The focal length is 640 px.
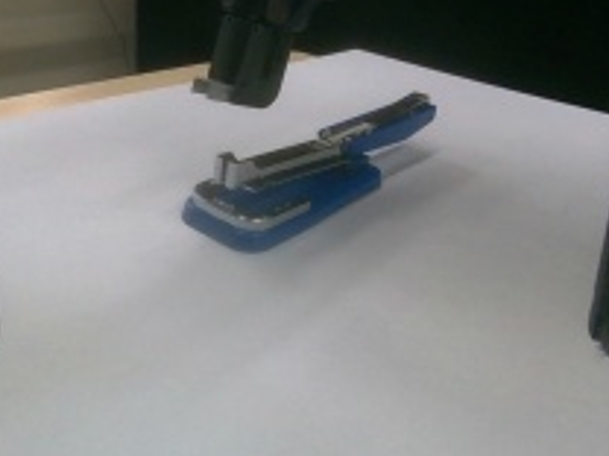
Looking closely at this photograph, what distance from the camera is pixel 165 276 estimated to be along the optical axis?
11.56 inches

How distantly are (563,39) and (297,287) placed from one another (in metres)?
0.64

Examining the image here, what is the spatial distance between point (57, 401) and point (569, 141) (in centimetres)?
46.6

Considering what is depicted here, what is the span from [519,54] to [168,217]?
0.64 m

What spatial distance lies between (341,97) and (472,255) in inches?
10.08

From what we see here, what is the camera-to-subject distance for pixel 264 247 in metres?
0.33

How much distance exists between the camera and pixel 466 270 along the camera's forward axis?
1.113 feet

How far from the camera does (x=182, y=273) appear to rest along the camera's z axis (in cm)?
29.7

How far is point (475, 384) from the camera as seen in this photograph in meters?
0.26

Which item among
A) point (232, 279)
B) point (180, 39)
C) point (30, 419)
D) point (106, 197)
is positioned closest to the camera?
point (30, 419)

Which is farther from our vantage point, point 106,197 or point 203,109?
point 203,109

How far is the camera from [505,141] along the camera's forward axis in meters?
0.53

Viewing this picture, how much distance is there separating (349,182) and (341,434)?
0.19 m

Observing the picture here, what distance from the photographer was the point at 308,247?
0.34 meters

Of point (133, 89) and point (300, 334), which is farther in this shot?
point (133, 89)

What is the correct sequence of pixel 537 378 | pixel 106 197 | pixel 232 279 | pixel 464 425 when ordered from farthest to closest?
pixel 106 197
pixel 232 279
pixel 537 378
pixel 464 425

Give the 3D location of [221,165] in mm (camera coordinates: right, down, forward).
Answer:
(-44, -33, 328)

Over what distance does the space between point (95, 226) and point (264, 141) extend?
0.17m

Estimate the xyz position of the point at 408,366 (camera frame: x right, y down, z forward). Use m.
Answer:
(0.040, 0.055, 0.265)

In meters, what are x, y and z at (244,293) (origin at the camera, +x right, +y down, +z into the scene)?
(-0.028, 0.030, 0.291)

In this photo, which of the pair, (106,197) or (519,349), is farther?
(106,197)

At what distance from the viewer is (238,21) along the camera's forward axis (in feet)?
1.01

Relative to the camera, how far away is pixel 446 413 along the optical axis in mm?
245
